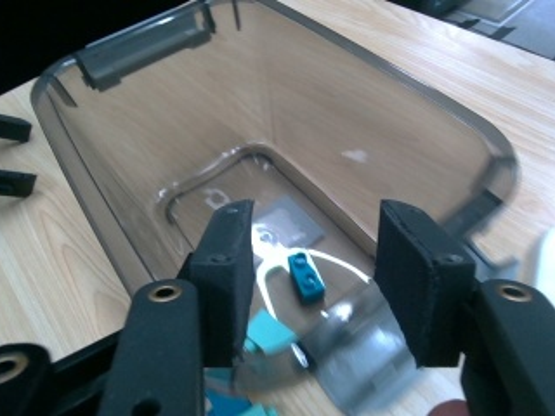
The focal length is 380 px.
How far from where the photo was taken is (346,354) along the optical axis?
0.461 ft

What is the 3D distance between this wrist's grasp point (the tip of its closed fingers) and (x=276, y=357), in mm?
42

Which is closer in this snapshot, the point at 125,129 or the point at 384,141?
the point at 384,141

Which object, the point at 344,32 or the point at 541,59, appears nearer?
the point at 541,59

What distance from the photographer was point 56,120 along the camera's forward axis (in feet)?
0.659

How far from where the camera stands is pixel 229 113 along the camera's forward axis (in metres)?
0.339

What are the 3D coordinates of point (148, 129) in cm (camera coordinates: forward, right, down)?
(29.8, -10.1, -6.2)

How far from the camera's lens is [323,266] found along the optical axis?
27.3cm

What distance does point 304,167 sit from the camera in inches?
12.99

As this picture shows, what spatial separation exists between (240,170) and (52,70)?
15.7 cm

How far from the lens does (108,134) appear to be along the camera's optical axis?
27.3cm

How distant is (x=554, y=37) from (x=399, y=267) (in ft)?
6.084

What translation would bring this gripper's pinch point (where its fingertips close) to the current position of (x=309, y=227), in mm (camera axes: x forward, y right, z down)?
(182, 14, 9)

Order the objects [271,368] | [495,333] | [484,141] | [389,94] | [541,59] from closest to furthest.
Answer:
1. [495,333]
2. [271,368]
3. [484,141]
4. [389,94]
5. [541,59]

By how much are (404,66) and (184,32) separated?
24.4 centimetres

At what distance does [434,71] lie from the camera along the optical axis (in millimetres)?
393

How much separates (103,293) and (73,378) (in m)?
0.243

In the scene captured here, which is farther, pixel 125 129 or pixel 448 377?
pixel 125 129

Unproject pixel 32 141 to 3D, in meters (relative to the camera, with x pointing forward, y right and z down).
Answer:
(0.396, -0.256, -0.070)

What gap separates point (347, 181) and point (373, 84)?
103 mm

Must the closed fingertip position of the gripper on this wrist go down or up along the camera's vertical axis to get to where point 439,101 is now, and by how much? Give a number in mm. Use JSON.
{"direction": "up", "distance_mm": 59}

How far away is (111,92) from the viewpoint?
262 millimetres

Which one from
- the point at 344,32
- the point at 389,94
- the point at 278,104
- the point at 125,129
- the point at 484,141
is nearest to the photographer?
the point at 484,141

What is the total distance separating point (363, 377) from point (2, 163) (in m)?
0.407

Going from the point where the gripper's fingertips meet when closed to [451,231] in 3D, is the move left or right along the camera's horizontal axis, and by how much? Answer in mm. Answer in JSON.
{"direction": "right", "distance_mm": 53}

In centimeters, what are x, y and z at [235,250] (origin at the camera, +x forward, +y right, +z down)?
(7.9, -0.9, 0.9)

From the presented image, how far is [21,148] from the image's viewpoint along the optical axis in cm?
39.2
